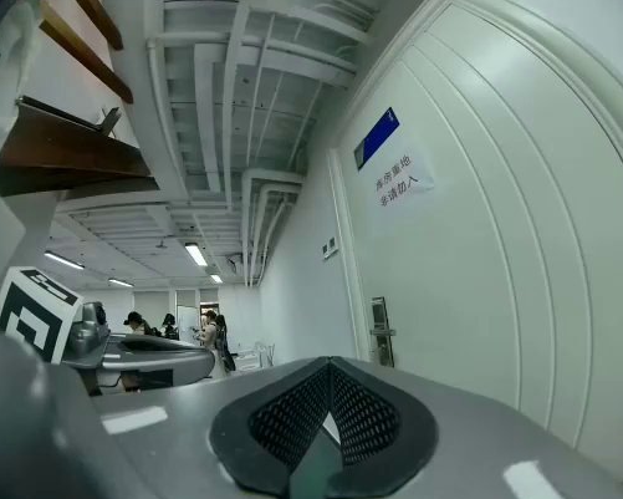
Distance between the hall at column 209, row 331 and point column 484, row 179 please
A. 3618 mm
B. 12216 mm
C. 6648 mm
A.
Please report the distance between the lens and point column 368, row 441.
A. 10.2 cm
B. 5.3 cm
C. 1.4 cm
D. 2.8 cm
B.
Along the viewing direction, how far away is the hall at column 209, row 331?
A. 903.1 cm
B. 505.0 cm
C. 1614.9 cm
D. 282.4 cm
D.
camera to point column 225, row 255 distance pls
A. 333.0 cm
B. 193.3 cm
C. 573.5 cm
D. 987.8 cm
A.
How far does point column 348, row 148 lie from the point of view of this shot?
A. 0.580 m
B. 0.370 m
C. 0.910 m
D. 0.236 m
C.
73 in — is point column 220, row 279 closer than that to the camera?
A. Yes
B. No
B.
